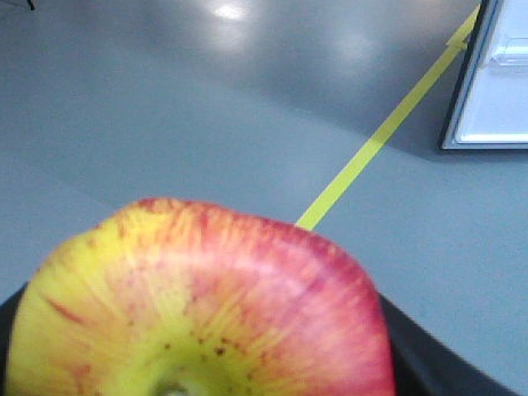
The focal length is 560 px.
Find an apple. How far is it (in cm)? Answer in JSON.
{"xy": [196, 338], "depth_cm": 8.5}
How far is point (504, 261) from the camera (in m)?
1.589
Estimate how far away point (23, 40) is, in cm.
270.7
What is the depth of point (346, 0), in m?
2.905
